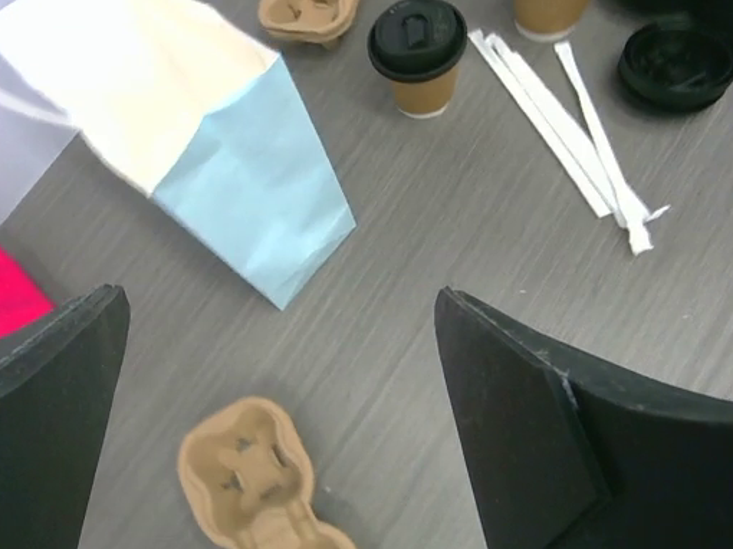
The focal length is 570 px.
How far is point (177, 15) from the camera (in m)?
0.344
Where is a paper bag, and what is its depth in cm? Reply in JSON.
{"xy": [187, 108], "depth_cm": 31.7}
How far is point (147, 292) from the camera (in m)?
0.585
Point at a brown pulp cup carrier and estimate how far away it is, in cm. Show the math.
Pixel: (245, 470)
Opposite edges: (207, 535), (313, 480)
Apparent size = √((313 − 207)² + (535 − 480)²) = 119 px
Actual size ≈ 9.4 cm
Depth = focal length × actual size / apparent size = 570 × 9.4 / 119 = 45.0 cm
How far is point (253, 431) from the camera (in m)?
0.494
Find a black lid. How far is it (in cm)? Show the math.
Pixel: (417, 39)
Opposite edges: (370, 38), (466, 38)
Apparent size = 466 − 370 = 96 px
Actual size ≈ 8.4 cm
Depth = focal length × actual size / apparent size = 570 × 8.4 / 96 = 49.9 cm
